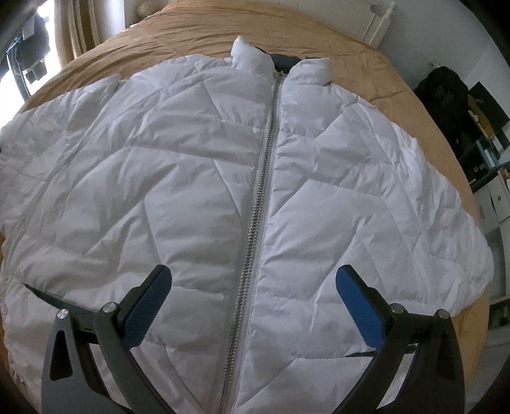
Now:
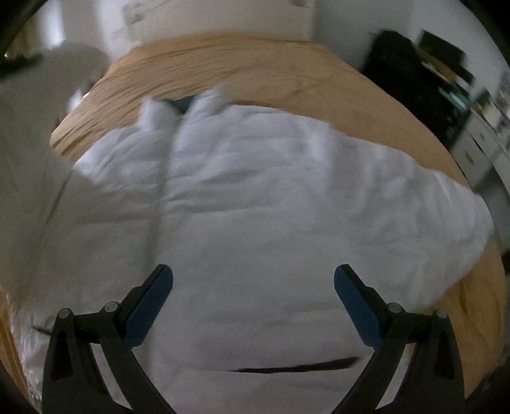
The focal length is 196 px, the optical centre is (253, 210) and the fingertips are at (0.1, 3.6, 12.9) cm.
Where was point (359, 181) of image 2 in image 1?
[430, 201]
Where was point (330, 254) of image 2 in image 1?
[415, 257]
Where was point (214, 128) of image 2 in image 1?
[329, 99]
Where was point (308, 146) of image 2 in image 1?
[403, 154]
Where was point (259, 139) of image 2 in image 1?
[368, 129]
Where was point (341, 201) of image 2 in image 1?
[421, 213]
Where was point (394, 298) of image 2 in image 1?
[438, 304]
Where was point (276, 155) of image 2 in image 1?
[382, 152]
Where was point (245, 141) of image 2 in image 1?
[357, 126]
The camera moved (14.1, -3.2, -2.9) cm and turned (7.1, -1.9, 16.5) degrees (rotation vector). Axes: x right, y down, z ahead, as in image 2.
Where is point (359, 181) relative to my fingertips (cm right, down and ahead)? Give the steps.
In image 1: (430, 201)
Lens distortion: too large to triangulate
Depth ≈ 24.4 cm
Right of the camera ≈ 14.9 cm
Down from the camera ≈ -4.0 cm
Offset = (right, down, depth) - fingertips = (14.9, -4.0, 24.4) - (0.1, 3.6, 12.9) = (14.8, -7.6, 11.5) cm
Between the fingers? no
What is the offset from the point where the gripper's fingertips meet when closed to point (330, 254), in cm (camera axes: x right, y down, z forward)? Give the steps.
In image 1: (415, 257)
Lens distortion: too large to triangulate
Depth ≈ 19.6 cm
Right of the camera ≈ 8.3 cm
Down from the camera ≈ 4.8 cm
Offset = (right, down, depth) - fingertips = (8.3, 4.8, 19.6) - (0.1, 3.6, 12.9) = (8.2, 1.2, 6.7) cm
Between the fingers? no
